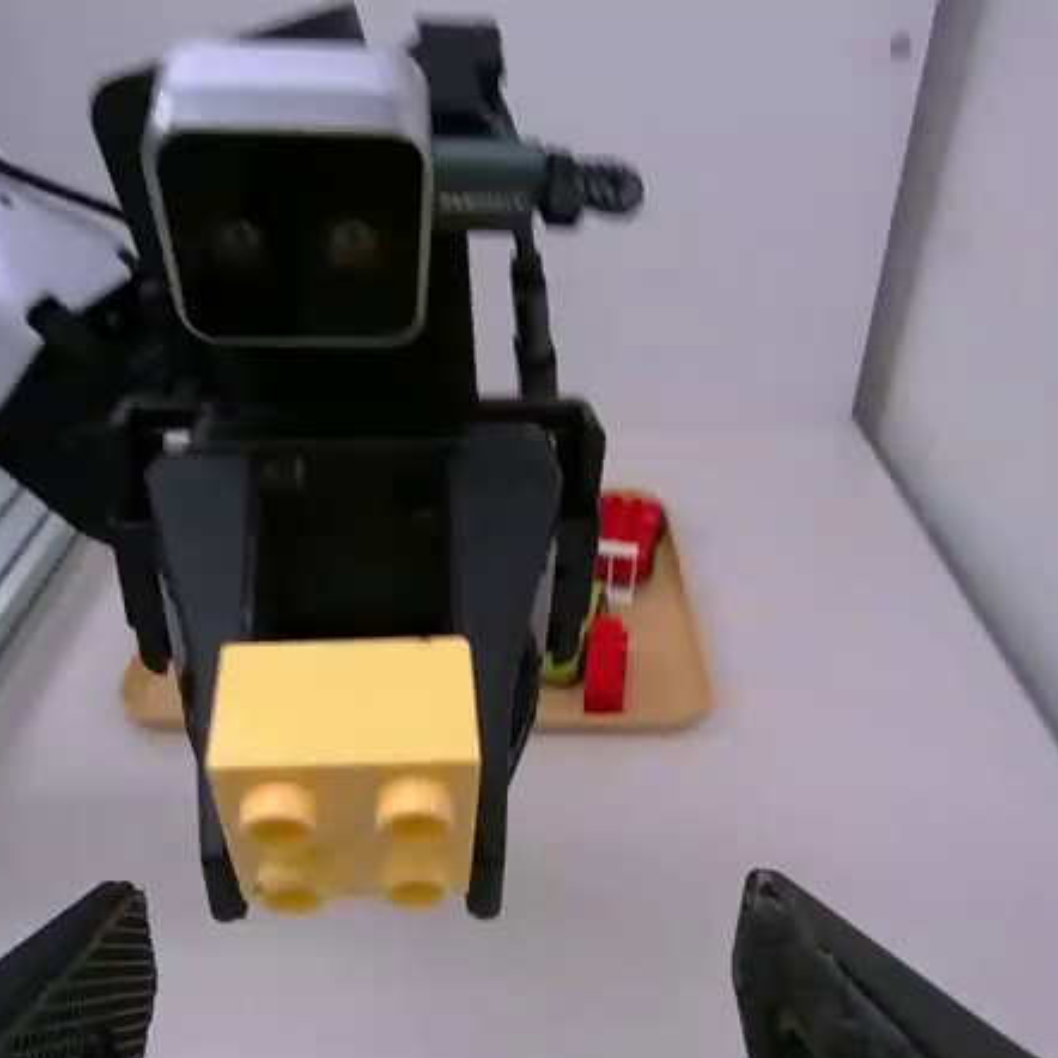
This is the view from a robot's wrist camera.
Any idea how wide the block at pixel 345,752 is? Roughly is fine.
about 0.03 meters
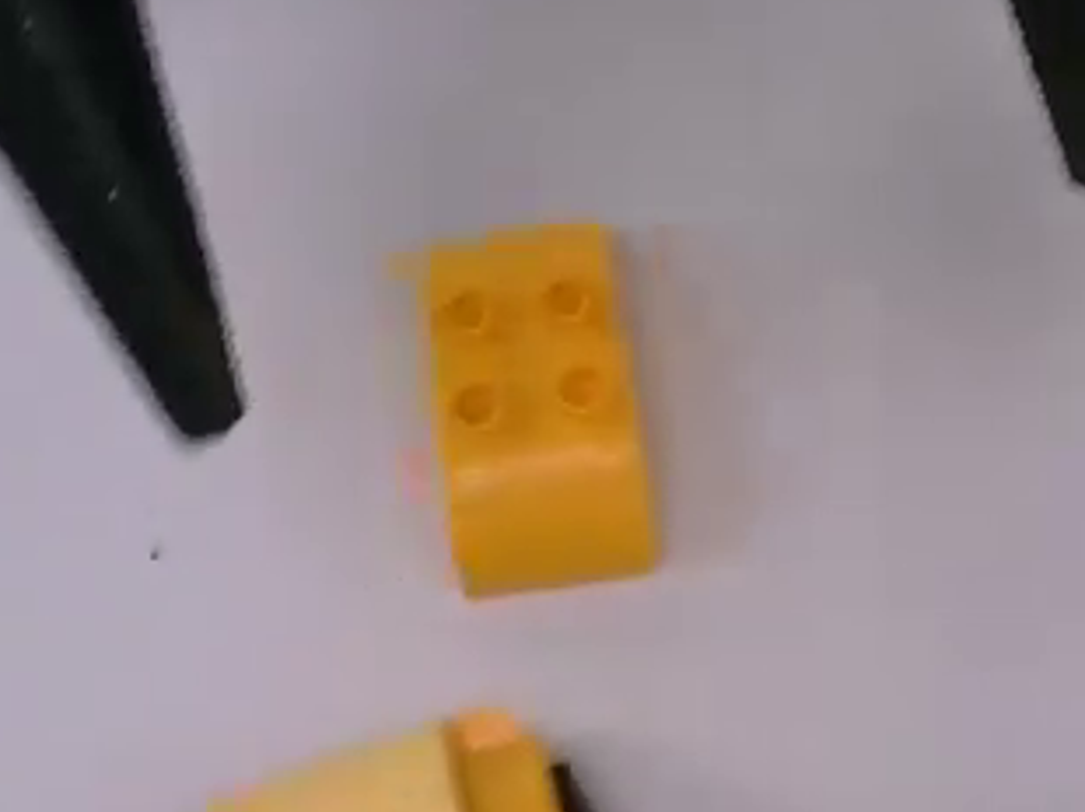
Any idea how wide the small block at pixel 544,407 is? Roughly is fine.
about 0.03 meters
